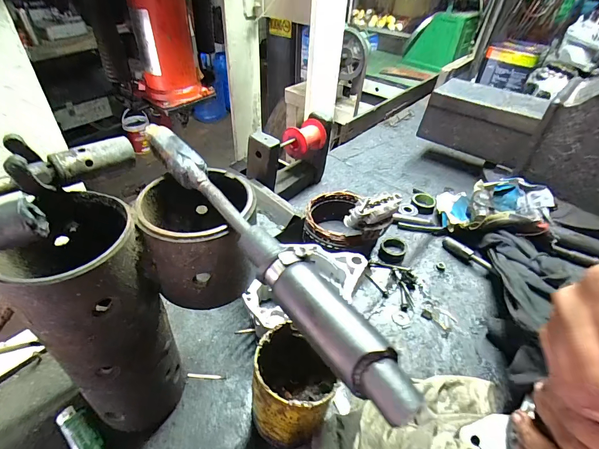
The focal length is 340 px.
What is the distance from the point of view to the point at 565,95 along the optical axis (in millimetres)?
574

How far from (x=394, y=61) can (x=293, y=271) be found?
1.495 m

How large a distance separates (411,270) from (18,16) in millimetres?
2649

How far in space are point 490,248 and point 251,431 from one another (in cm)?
41.0

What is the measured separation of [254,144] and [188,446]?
0.379 metres

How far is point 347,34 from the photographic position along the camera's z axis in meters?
0.979

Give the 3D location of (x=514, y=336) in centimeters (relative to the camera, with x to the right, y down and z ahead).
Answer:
(27.0, 14.0, 44.4)

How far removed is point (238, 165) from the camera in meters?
1.170

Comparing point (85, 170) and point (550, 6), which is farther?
point (550, 6)

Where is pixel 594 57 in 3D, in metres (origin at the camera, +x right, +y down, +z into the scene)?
(0.864, -0.492, 1.049)

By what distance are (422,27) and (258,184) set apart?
113.6 cm

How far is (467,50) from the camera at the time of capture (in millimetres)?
1308

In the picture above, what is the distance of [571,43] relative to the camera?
1.073 metres

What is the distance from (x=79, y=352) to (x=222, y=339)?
20.1 centimetres

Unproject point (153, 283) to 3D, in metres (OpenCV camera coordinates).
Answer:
(-0.111, 0.045, 0.251)

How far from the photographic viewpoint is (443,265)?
53.4cm

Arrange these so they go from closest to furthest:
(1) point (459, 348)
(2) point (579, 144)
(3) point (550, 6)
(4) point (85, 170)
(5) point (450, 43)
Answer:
(4) point (85, 170) → (1) point (459, 348) → (2) point (579, 144) → (3) point (550, 6) → (5) point (450, 43)

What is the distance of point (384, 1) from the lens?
1734 millimetres

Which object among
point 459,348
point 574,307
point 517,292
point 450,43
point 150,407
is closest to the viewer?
point 574,307

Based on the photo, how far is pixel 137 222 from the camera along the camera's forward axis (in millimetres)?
226

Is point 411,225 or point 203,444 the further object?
point 411,225

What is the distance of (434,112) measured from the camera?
0.688 m
